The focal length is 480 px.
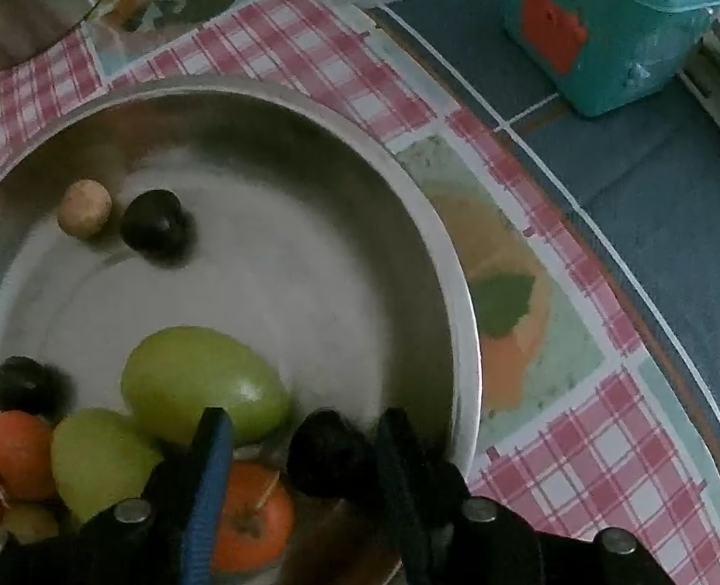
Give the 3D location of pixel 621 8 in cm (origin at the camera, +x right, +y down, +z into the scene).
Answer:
(9.7, -10.0, 12.9)

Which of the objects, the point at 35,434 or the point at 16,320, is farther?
the point at 16,320

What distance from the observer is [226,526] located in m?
0.13

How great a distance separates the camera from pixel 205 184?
7.20 inches

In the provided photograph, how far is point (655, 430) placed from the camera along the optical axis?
147 mm

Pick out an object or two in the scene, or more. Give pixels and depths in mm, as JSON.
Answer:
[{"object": "steel plate", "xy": [187, 97], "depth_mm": 166}]

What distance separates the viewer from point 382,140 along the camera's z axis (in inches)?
7.44

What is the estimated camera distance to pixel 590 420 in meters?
0.15

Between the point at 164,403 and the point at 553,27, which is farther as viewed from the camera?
the point at 553,27

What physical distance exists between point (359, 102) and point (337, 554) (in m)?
0.18

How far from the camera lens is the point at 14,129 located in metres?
0.21

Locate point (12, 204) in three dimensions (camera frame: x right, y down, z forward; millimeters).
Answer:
(-153, -41, 168)

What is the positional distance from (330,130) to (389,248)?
45 mm

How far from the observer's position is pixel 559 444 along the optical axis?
5.91 inches

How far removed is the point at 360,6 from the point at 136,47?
0.12m

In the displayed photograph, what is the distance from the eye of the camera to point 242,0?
222mm

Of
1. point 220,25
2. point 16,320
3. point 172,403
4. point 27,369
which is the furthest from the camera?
point 220,25

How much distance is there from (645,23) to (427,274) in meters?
0.13
